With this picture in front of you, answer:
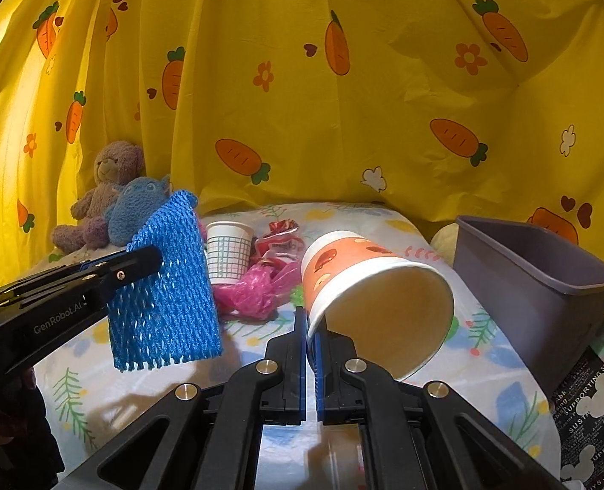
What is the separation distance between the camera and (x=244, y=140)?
24.95 inches

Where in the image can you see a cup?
[374,288]

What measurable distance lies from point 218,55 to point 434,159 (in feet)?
2.005

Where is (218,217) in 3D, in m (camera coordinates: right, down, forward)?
(-0.210, -0.070, 0.639)

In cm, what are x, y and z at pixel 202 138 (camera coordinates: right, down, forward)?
(-24.6, -26.4, 57.9)

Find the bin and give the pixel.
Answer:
(536, 271)

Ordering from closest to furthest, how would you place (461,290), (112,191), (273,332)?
(273,332), (461,290), (112,191)

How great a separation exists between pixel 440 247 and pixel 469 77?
0.429 m

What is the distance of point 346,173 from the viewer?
55.6cm

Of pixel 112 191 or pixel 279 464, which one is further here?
pixel 112 191

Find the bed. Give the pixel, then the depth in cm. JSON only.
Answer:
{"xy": [502, 356], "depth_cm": 18.0}

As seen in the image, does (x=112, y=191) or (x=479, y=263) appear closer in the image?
(x=479, y=263)

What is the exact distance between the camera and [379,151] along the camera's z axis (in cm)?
53.8

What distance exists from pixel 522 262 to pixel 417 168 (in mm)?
447

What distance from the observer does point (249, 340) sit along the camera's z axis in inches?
9.99

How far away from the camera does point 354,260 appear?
116 mm

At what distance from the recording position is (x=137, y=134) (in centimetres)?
65.2

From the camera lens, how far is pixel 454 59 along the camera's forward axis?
1.387 feet

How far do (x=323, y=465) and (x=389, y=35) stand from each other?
77.5cm

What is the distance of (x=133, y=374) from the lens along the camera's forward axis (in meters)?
0.200
